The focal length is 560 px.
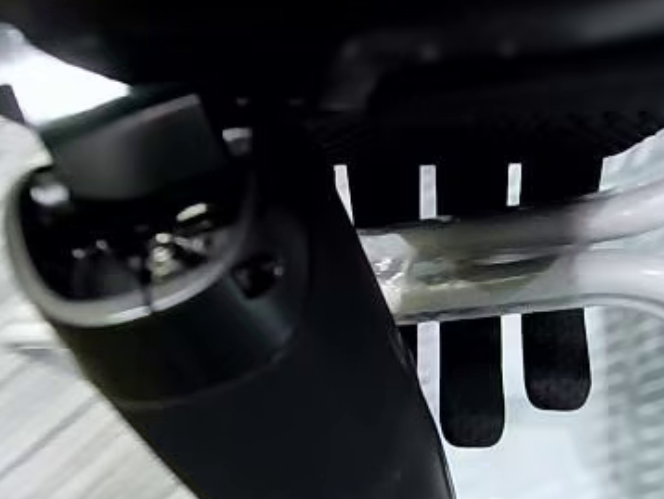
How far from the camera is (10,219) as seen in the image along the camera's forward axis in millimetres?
69

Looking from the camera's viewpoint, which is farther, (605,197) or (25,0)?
(605,197)

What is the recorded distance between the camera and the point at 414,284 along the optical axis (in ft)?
0.33

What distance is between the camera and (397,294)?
98 millimetres

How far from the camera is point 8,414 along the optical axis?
0.81 metres

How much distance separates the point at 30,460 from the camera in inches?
29.71

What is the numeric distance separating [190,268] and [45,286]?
1.6 centimetres

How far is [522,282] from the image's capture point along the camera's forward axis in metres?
0.10

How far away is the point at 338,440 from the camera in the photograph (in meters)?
0.07

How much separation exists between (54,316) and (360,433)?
0.115 ft

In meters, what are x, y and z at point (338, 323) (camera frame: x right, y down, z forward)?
(0.001, 0.009, 0.065)

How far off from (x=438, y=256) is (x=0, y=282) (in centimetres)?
103.0

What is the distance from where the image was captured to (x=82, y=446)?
0.75 m

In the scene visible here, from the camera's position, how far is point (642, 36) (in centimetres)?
5.2

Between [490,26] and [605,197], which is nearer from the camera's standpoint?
[490,26]

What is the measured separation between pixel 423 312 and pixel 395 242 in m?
0.01

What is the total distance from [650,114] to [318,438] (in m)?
0.05

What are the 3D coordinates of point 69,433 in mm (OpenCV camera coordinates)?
(-336, 241, 766)

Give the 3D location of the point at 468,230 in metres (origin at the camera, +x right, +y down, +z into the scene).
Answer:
(0.024, -0.003, 0.097)

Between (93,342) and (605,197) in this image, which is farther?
(605,197)

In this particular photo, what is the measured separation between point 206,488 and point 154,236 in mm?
30
